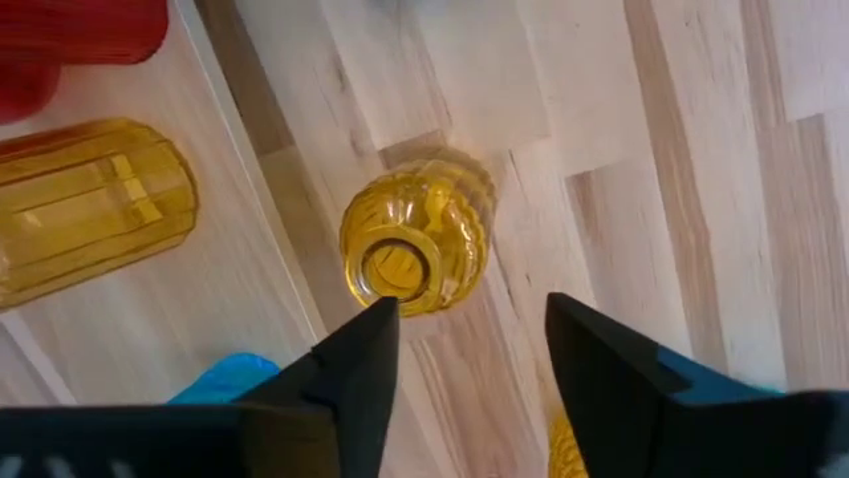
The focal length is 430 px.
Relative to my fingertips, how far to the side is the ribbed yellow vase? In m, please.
Left 0.019 m
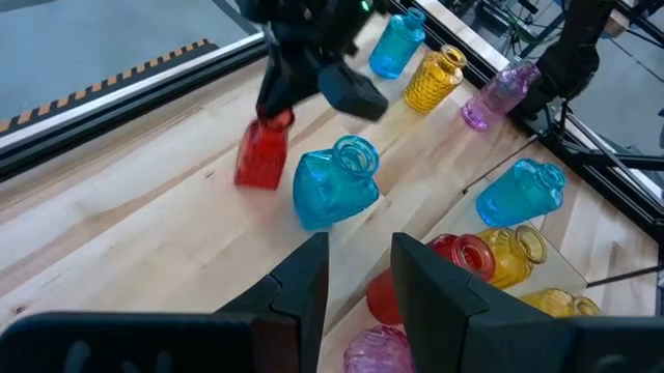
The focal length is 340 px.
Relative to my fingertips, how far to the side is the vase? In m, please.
Left 0.089 m
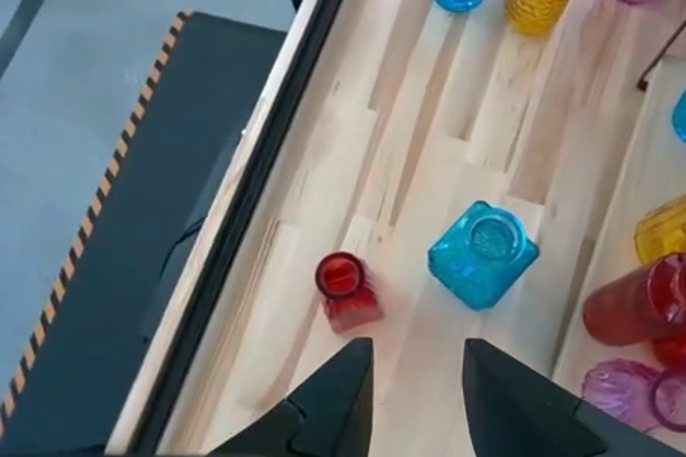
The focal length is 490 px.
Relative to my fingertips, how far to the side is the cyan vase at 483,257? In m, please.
Right 0.064 m
